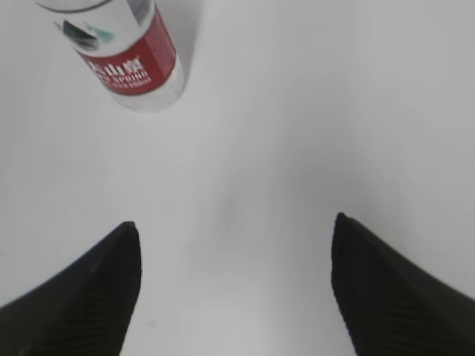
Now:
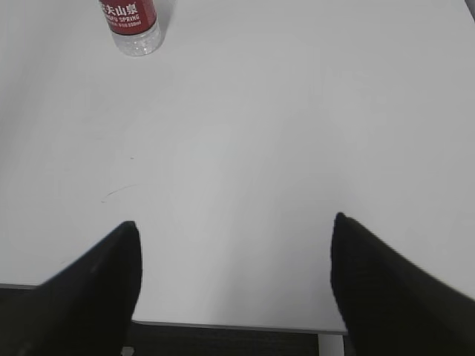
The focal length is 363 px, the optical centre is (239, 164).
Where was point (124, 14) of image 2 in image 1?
[120, 74]
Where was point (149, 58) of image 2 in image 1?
[169, 119]
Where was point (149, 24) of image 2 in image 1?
[165, 74]
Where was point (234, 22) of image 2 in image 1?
[301, 39]
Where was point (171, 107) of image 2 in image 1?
[211, 223]
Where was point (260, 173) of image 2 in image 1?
out of view
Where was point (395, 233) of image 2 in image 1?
out of view
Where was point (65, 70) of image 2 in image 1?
[43, 144]
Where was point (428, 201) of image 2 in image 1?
out of view
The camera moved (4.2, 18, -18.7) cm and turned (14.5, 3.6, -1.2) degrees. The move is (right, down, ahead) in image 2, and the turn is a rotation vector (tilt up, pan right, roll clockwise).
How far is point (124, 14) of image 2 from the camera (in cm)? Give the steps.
Match in image 1: (120, 74)
Lens distortion: small
Without the rotation = (120, 74) rotated by (-14.5, -3.6, 1.2) degrees = (99, 164)
Shift in y = 164 - 14 = 150 px
Pixels from centre = 164 - 164 = 0 px
Depth = (focal length · move down - pixels from centre · move ahead) / shift = (363 · 18 - 0 · (-18.7)) / 150 = (6534 - 0) / 150 = 6534 / 150 = 43.6 cm
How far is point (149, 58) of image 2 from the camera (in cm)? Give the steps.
Match in image 1: (169, 119)
Lens distortion: small
Without the rotation = (169, 119) rotated by (-14.5, -3.6, 1.2) degrees = (145, 210)
Shift in y = 210 - 58 = 152 px
Pixels from centre = 210 - 164 = 46 px
Depth = (focal length · move down - pixels from centre · move ahead) / shift = (363 · 18 - 46 · (-18.7)) / 152 = (6534 - (-860.2)) / 152 = 7394.2 / 152 = 48.6 cm
